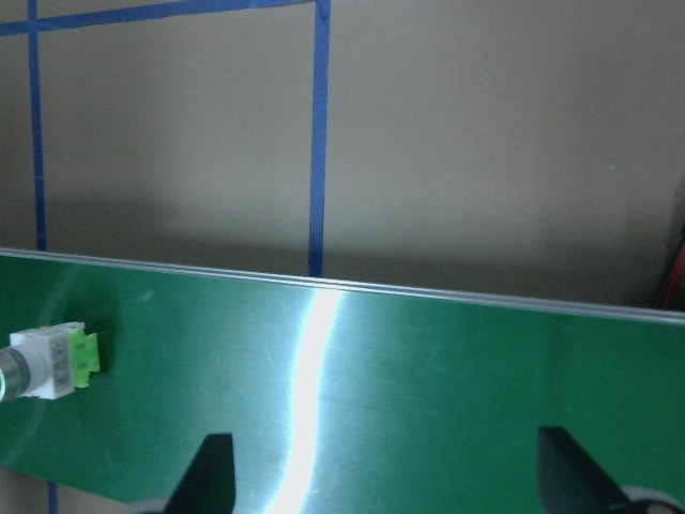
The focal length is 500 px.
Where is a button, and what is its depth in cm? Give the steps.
Pixel: (47, 362)
Edge pixels: (44, 328), (52, 400)
Size in pixels = sqrt((52 - 44)**2 + (400 - 328)**2) = 72 px
Actual size ~ 4.2 cm
Depth = focal length * actual size / size in pixels = 500 * 4.2 / 72 = 29.2 cm
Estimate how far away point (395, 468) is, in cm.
25.6
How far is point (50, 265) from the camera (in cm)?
31.1
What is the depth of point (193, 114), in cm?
34.4
